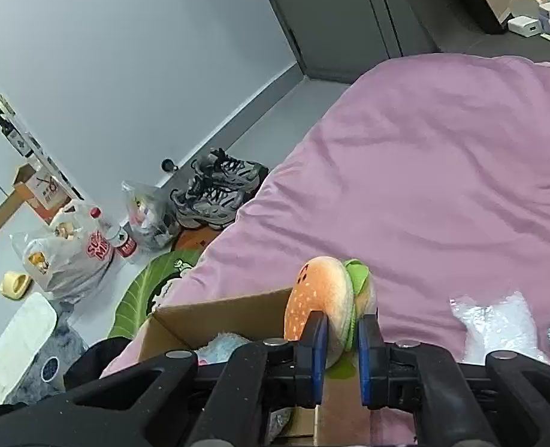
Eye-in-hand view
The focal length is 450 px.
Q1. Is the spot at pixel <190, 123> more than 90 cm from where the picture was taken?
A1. Yep

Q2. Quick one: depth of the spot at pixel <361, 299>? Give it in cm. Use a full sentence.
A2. The spot at pixel <361, 299> has a depth from the camera of 14.1 cm.

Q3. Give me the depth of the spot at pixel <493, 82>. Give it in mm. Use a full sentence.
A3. The spot at pixel <493, 82> sits 457 mm from the camera.

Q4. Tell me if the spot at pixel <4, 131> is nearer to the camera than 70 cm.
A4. Nope

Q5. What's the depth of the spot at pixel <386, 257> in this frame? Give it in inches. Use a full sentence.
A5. Relative to the camera, the spot at pixel <386, 257> sits at a depth of 15.3 in.

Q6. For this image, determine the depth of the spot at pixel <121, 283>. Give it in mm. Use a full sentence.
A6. The spot at pixel <121, 283> is at a depth of 1328 mm.

